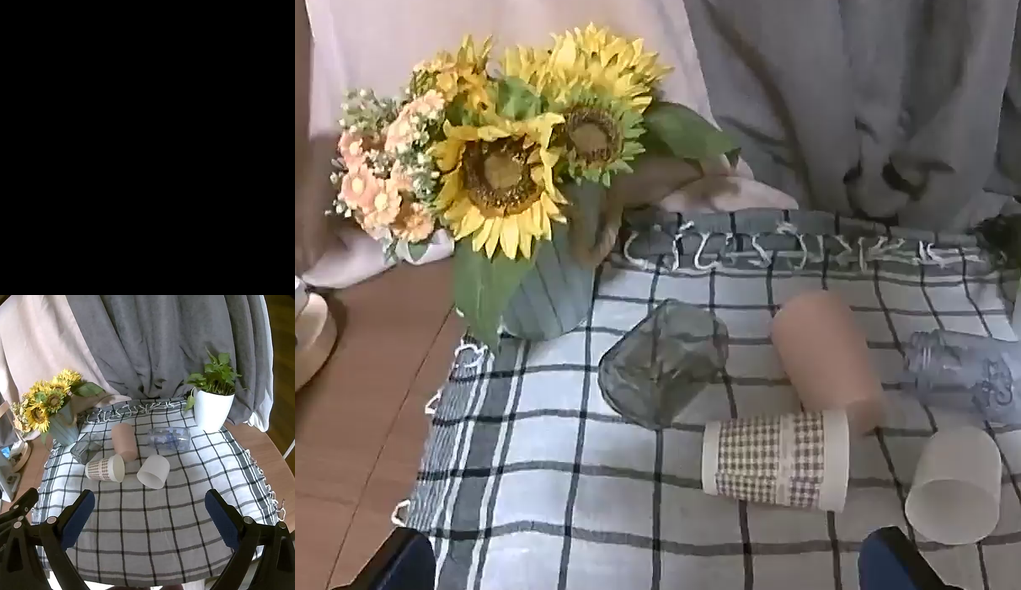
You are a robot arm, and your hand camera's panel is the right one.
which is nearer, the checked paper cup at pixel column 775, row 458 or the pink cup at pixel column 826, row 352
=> the checked paper cup
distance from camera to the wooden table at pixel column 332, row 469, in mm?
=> around 359 mm
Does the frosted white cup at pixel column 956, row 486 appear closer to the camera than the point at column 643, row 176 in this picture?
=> yes
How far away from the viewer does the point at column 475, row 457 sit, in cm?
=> around 36.6 cm
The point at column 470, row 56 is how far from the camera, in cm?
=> around 35.4 cm
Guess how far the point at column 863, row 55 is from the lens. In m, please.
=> around 0.447 m
